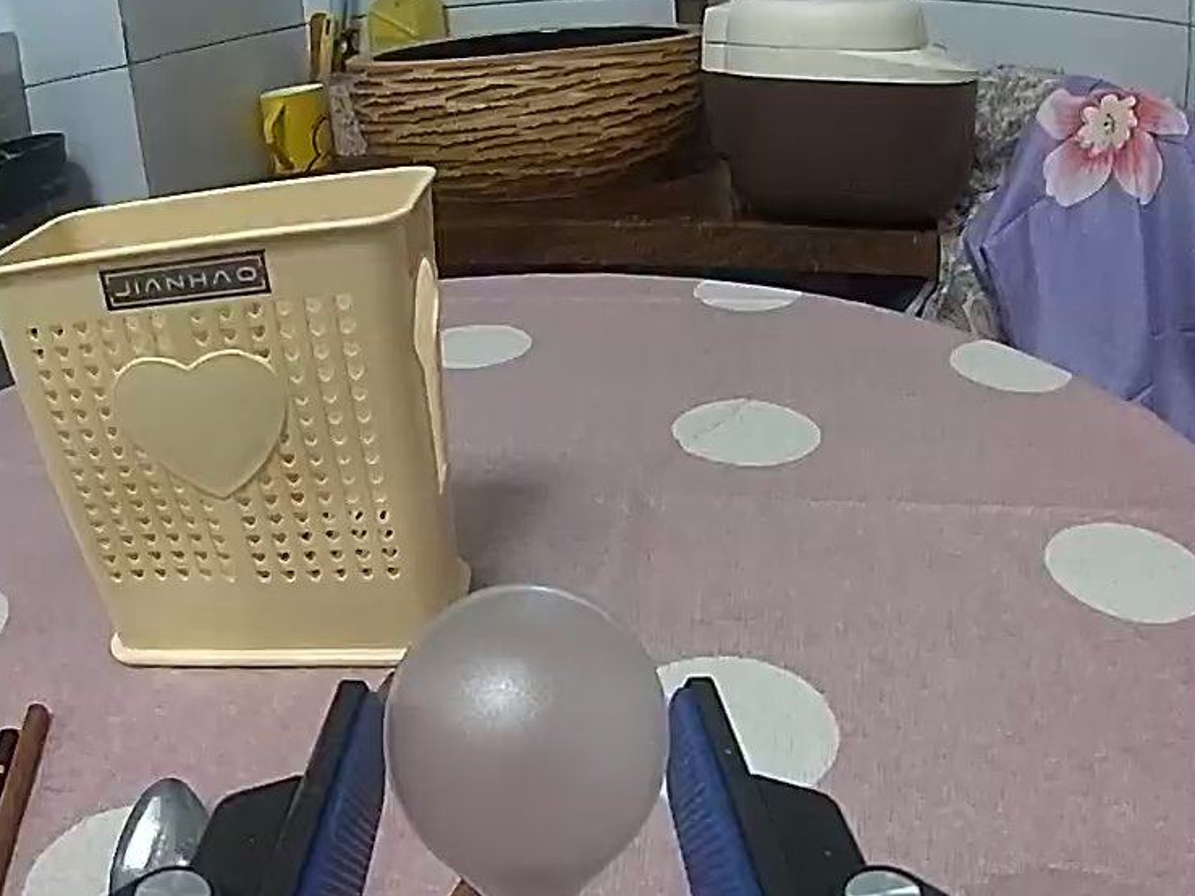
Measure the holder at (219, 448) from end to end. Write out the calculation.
Real span ≈ 16.5 cm
Opposite edges: (202, 195), (242, 664)
Span in the image = √((242 - 202)² + (664 - 195)²) = 471 px
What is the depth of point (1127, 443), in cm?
41.7
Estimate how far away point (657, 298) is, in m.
0.639
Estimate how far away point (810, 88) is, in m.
0.698
